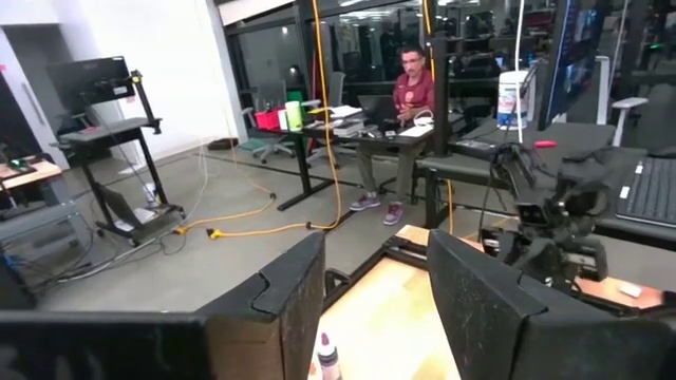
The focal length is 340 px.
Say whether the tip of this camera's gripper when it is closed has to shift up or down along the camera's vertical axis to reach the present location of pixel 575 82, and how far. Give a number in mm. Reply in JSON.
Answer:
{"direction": "up", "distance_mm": 362}

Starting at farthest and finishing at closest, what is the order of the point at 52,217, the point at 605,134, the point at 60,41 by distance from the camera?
1. the point at 60,41
2. the point at 52,217
3. the point at 605,134

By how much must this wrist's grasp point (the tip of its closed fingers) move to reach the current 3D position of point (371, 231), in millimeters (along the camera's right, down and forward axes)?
(246, 305, 2787)

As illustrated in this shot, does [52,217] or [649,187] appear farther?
[52,217]

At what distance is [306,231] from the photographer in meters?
3.027

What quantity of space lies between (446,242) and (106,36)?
17.551ft

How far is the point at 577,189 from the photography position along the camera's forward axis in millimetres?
483

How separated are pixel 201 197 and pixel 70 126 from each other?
1.439 meters

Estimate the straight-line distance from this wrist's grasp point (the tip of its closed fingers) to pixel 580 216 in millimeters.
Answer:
525

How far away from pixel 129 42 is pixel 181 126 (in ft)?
3.994

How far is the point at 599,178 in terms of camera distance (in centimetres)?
47.8

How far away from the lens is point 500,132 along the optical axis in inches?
52.56

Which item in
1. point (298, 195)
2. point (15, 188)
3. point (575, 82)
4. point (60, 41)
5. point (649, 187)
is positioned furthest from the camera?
point (60, 41)

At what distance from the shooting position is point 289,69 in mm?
4722

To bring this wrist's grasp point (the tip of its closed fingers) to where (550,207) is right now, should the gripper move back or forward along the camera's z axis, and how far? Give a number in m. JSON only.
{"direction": "forward", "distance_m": 0.379}

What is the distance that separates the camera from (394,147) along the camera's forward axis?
240.3 centimetres

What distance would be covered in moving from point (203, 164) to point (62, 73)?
9.228 feet

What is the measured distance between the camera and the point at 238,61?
5274 millimetres

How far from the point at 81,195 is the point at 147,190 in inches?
34.77

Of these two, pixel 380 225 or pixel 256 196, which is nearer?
pixel 380 225

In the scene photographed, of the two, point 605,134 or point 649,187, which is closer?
point 649,187

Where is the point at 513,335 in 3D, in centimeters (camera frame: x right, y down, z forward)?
(3.2, 2.6, 6.2)

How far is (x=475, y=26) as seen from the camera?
3.537 metres

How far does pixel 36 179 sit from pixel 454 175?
271.9 centimetres

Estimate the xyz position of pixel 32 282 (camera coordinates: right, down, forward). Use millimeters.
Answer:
(-2433, 702, 2666)

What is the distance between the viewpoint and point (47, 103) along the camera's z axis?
4104mm

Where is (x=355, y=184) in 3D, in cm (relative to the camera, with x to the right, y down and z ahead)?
(16.3, -10.3, 385.3)
